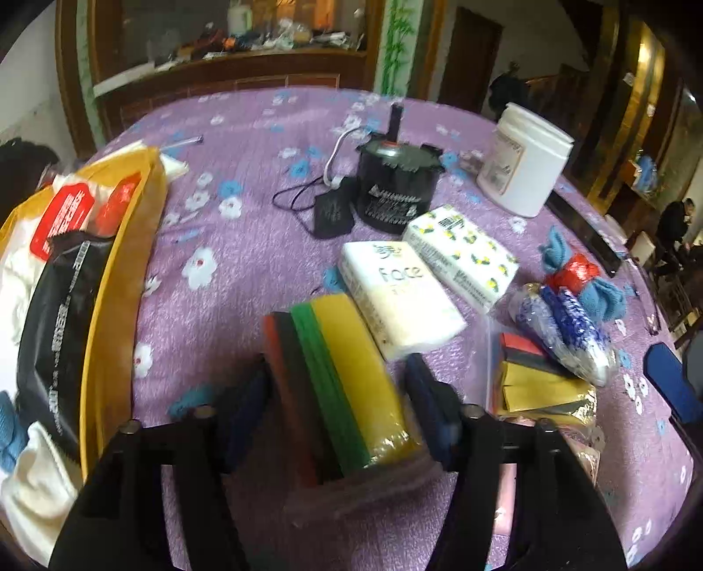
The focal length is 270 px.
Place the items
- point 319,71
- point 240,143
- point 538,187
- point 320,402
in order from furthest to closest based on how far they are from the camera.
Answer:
point 319,71 → point 240,143 → point 538,187 → point 320,402

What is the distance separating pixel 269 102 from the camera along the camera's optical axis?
14.96 inches

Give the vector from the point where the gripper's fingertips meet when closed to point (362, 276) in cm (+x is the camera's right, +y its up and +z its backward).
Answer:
(1.3, 4.0, -0.5)

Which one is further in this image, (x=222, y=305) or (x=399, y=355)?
(x=222, y=305)

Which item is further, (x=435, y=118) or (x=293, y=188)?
(x=435, y=118)

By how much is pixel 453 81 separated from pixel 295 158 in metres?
4.806

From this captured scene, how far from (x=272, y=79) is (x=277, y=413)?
1.105m

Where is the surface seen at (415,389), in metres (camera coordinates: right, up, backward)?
(0.030, -0.039, -0.097)

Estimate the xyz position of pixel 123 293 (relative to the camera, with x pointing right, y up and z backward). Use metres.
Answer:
(-0.113, -0.003, -0.110)

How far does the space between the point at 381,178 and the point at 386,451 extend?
15.3 cm

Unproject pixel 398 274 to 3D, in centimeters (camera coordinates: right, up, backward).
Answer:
(3.2, 0.7, -13.8)

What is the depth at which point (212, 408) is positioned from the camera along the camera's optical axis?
2.93 inches

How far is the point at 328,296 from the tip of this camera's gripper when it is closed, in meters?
0.031

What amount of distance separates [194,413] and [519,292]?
6.64 inches

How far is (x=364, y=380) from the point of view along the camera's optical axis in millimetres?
103

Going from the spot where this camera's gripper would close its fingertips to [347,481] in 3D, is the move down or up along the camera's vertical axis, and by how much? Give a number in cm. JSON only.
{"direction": "down", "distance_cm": 4.7}

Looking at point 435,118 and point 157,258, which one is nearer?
point 157,258

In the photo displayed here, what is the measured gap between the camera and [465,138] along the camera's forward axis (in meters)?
0.384

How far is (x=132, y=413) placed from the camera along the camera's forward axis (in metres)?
0.096

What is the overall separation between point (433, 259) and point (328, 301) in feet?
0.236

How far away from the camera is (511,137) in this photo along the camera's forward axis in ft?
0.632

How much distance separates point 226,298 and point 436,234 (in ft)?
0.428

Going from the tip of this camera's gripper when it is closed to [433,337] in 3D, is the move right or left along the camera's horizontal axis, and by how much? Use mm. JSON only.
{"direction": "right", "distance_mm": 44}

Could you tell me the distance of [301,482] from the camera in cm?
9.2

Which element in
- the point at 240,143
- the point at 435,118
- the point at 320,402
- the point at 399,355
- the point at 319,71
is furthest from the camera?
the point at 319,71

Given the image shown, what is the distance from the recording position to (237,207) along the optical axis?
0.187 metres

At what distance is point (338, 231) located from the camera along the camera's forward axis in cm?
17.7
